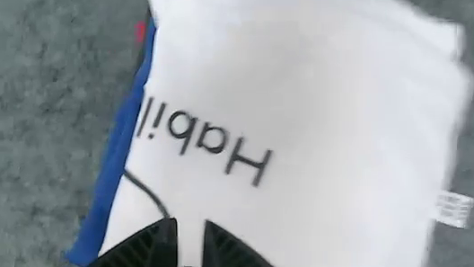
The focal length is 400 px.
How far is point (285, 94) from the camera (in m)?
0.198
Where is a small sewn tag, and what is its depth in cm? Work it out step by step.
Location: (452, 208)
Endpoints: (450, 226), (458, 194)
Apparent span = sqrt((458 - 450)^2 + (226 - 194)^2) = 33 px
Physical span ≈ 2.2 cm
Distance from the camera = focal length * physical span / apparent span = 400 * 2.2 / 33 = 26.7 cm
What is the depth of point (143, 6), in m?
0.269
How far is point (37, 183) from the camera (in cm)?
26.0
